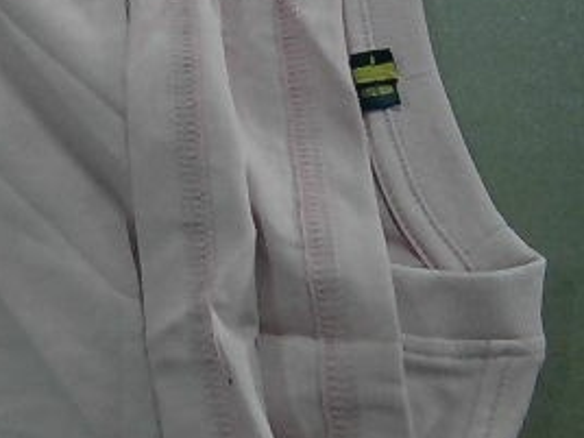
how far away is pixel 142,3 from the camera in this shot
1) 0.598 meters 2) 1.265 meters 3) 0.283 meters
3) 0.283 meters

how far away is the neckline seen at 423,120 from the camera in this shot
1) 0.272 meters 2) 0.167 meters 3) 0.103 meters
1) 0.272 meters

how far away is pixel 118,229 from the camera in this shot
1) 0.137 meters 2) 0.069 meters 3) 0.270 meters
3) 0.270 meters

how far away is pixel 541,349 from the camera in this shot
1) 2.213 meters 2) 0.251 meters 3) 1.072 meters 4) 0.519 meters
2) 0.251 meters

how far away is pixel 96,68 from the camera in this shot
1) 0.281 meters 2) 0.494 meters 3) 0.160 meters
1) 0.281 meters

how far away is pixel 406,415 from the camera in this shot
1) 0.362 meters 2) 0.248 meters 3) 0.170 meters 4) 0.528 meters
2) 0.248 meters

